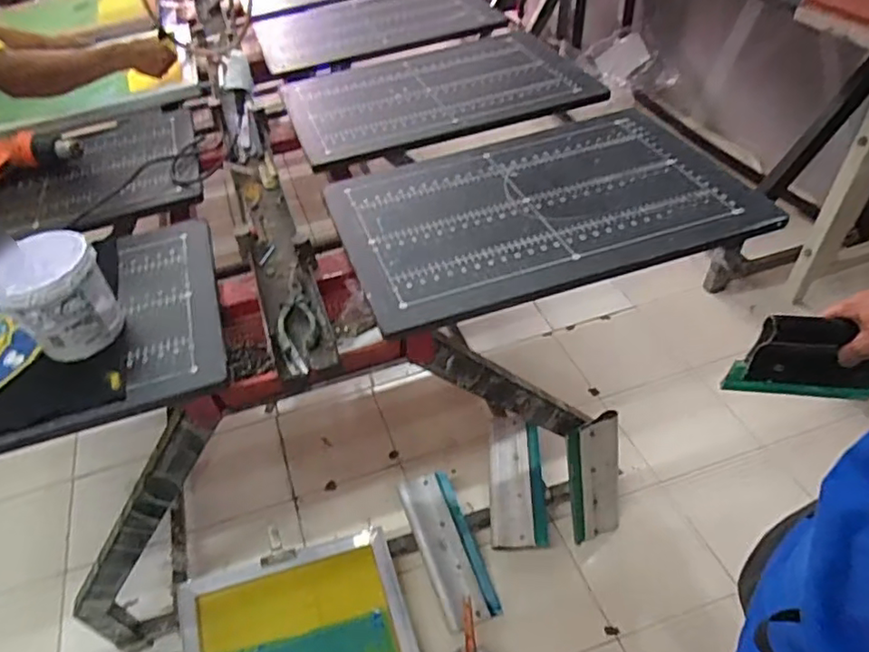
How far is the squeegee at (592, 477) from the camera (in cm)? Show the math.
Edges: (592, 419), (594, 538)
True size ≈ 27.2 cm
Size in pixels = √((594 - 592)² + (538 - 419)²) = 119 px
Focal length ≈ 590 px
Distance from the camera = focal length × true size / size in pixels = 590 × 27.2 / 119 = 134.9 cm
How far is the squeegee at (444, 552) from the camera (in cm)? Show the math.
Edges: (424, 475), (479, 619)
True size ≈ 36.2 cm
Size in pixels = √((479 - 424)² + (619 - 475)²) = 154 px
Distance from the camera = focal length × true size / size in pixels = 590 × 36.2 / 154 = 138.7 cm
